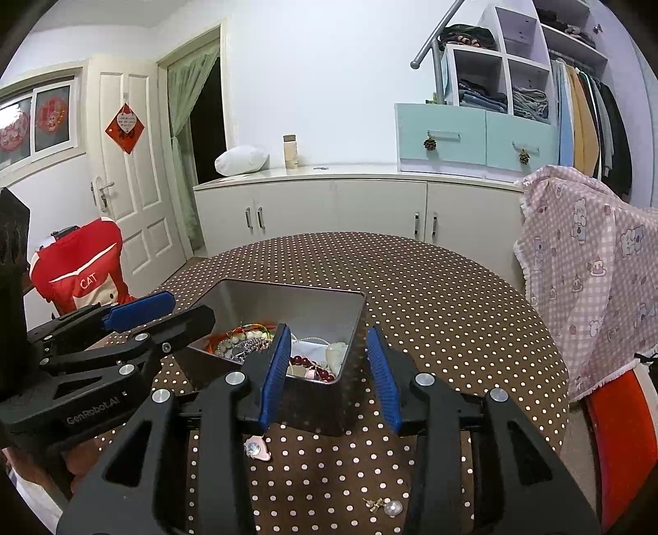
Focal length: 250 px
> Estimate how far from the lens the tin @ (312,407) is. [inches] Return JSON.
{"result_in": 5.4}
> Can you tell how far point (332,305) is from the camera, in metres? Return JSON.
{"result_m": 0.209}
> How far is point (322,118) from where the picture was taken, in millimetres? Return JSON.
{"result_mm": 1249}
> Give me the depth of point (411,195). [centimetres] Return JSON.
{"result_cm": 88.0}
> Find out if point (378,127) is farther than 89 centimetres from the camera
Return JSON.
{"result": true}
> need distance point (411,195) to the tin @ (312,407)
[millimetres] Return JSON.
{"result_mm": 882}
